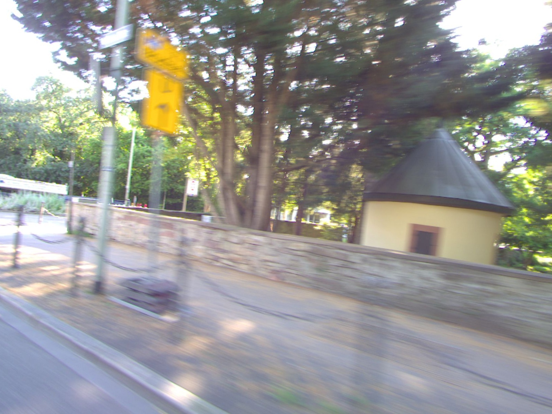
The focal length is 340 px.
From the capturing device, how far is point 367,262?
575 centimetres

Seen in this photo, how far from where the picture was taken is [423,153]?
1021 cm

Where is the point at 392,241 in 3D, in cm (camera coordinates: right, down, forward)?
(334, 96, 968)

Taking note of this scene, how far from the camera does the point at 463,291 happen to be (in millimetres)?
4900

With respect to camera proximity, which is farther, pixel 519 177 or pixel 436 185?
pixel 519 177

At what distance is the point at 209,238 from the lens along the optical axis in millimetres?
7871

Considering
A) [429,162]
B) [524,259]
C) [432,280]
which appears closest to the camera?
[432,280]

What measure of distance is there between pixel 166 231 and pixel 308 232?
17263 mm

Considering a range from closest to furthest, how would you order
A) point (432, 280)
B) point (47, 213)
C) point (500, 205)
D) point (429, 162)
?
point (432, 280) < point (500, 205) < point (429, 162) < point (47, 213)

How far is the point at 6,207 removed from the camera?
1866 cm

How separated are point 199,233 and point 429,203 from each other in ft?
19.8

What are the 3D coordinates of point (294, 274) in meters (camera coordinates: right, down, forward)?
(0.37, 1.26, 6.53)

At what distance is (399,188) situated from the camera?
948 cm

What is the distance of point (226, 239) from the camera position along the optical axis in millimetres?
7587

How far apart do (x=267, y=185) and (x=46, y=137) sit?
30988mm

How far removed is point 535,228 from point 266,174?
14975mm

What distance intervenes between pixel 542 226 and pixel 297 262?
14.8m

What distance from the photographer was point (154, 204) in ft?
138

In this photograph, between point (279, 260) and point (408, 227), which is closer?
point (279, 260)

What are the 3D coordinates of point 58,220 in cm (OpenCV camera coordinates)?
(-1198, 72, 1886)

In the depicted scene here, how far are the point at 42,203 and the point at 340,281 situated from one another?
20.8 metres

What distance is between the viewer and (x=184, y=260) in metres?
8.00

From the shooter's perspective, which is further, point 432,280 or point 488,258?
point 488,258
